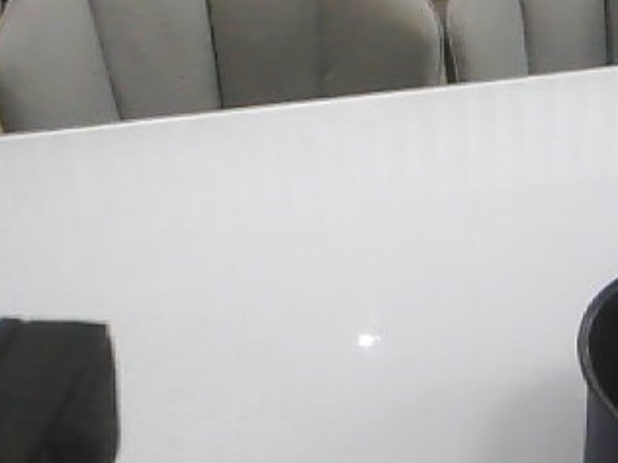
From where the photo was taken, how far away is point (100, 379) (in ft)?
0.34

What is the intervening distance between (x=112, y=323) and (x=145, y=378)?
64 mm

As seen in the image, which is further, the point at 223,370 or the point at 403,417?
the point at 223,370

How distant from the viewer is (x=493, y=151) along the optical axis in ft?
2.53

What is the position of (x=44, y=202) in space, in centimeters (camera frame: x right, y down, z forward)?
(-19.6, -2.3, 75.3)

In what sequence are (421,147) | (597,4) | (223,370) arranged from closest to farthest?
(223,370) < (421,147) < (597,4)

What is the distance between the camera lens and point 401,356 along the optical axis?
0.55m

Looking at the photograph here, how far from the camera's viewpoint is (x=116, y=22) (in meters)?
1.09

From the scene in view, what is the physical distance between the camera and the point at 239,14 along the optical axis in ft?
3.70

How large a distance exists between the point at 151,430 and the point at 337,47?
0.68 m

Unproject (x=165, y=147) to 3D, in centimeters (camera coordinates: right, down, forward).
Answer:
(-11.9, -7.1, 82.5)

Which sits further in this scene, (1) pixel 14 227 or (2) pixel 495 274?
(1) pixel 14 227

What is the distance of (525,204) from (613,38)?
60.1cm

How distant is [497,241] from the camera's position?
2.133 feet

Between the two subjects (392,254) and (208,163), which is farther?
(208,163)

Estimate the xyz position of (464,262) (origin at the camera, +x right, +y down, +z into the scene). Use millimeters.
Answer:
(103, 21, 632)

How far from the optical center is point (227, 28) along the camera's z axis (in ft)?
3.72

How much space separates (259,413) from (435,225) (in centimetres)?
21.6

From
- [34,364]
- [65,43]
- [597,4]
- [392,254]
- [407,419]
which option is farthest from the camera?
[597,4]

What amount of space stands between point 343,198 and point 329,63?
43.3 cm

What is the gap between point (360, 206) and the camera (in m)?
0.71

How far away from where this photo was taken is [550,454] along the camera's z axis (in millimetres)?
468

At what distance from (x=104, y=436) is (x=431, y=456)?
390 millimetres
